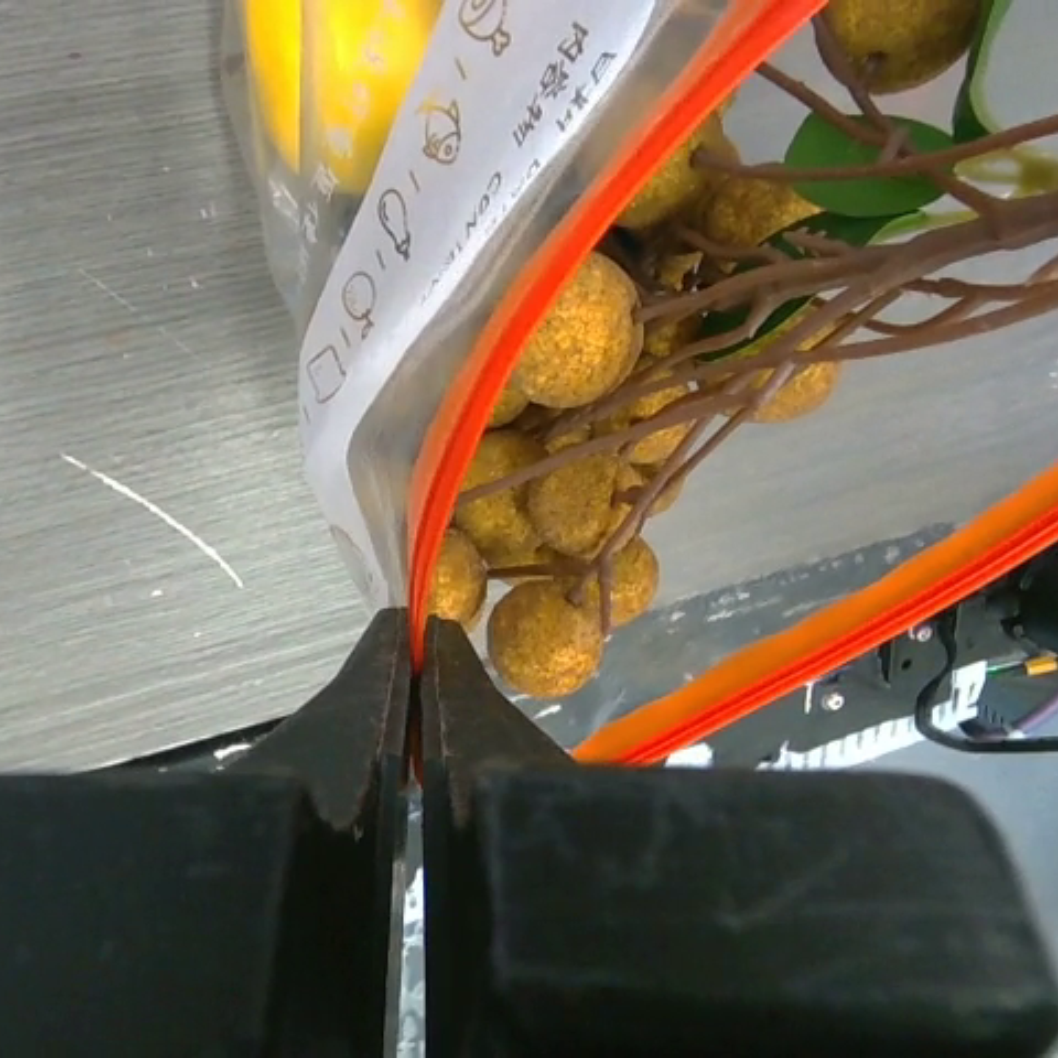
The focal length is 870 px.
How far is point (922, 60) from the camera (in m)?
0.150
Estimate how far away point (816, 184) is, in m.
0.147
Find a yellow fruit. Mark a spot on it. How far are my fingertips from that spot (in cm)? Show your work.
Where the fingertips would meet: pixel (410, 631), depth ≈ 14.9 cm
Yellow fruit: pixel (911, 42), depth ≈ 14.8 cm
Ahead = object depth - fingertip depth = 14.8 - 14.9 = -0.1 cm
Right of the fingertips ≈ 8.7 cm
Down from the fingertips ≈ -10.2 cm
Total distance = √(ahead² + right² + down²) = √((-0.1)² + 8.7² + (-10.2)²) = 13.4 cm
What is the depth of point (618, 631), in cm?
38.9
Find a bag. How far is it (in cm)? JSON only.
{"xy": [446, 153], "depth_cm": 12.1}
